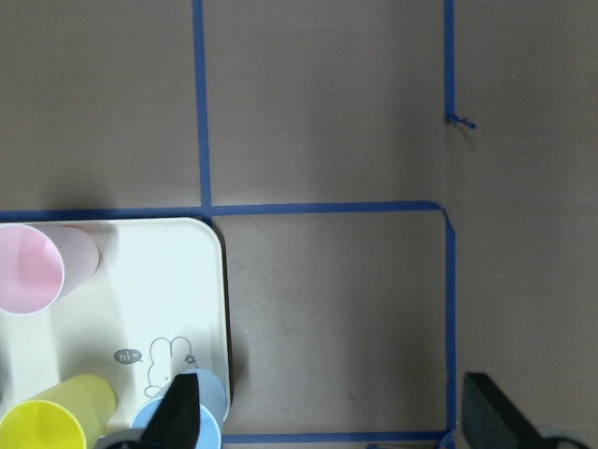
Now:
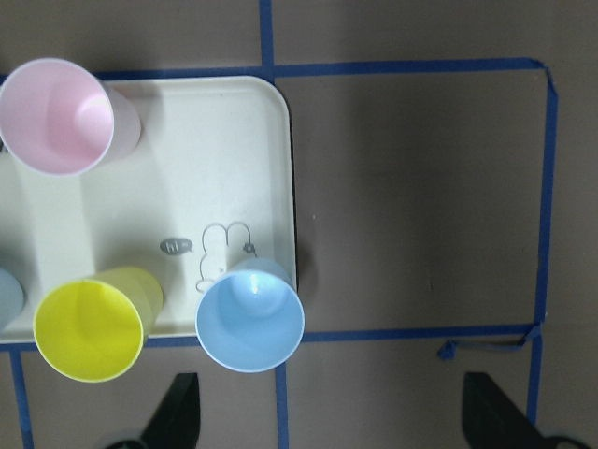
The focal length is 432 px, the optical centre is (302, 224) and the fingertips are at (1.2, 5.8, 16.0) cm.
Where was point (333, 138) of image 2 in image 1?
[261, 267]
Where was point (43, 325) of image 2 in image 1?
[6, 434]
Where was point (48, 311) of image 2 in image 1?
[11, 423]
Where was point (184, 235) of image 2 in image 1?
[135, 347]
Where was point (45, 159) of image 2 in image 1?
[15, 294]
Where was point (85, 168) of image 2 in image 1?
[47, 305]
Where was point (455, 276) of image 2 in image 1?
[373, 387]
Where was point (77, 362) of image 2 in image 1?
out of view
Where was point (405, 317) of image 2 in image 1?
[330, 423]
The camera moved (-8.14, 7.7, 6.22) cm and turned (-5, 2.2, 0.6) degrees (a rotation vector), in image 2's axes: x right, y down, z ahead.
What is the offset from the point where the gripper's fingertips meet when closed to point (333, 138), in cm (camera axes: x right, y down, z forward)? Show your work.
Same point in image 1: (261, 267)
Lens distortion: small
Without the rotation = (261, 267) rotated by (5, -2.2, -0.6) degrees = (245, 230)
Parallax in y = 230 - 138 = 92 px
Pixels from centre = 230 - 224 = 6 px
Depth = (focal length * move down - pixels from centre * move ahead) / parallax = (432 * 7.7 - 6 * 6.22) / 92 = (3326.4 - 37.32) / 92 = 3289.08 / 92 = 35.8 cm
Right of the camera = (x - centre x) * depth / focal length = (333 - 302) * 35.8 / 432 = 2.6 cm
Down from the camera = (y - centre y) * depth / focal length = (138 - 224) * 35.8 / 432 = -7.1 cm
From the fingertips = (right, down, depth) - fingertips = (2.6, -7.1, 35.8) - (1.2, 5.8, 16.0) = (1.4, -12.9, 19.8) cm
Would the fingertips close on that exact spot? no
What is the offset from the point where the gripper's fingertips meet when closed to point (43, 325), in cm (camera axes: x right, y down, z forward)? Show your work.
Same point in image 1: (6, 434)
Lens distortion: small
Without the rotation = (6, 434) rotated by (5, -2.2, -0.6) degrees = (-5, 397)
Parallax in y = 397 - 325 = 72 px
Pixels from centre = 397 - 224 = 173 px
Depth = (focal length * move down - pixels from centre * move ahead) / parallax = (432 * 7.7 - 173 * 6.22) / 72 = (3326.4 - 1076.06) / 72 = 2250.34 / 72 = 31.3 cm
Right of the camera = (x - centre x) * depth / focal length = (43 - 302) * 31.3 / 432 = -18.8 cm
Down from the camera = (y - centre y) * depth / focal length = (325 - 224) * 31.3 / 432 = 7.3 cm
From the fingertips = (right, down, depth) - fingertips = (-18.8, 7.3, 31.3) - (1.2, 5.8, 16.0) = (-20.0, 1.5, 15.3) cm
Would the fingertips close on that exact spot? no
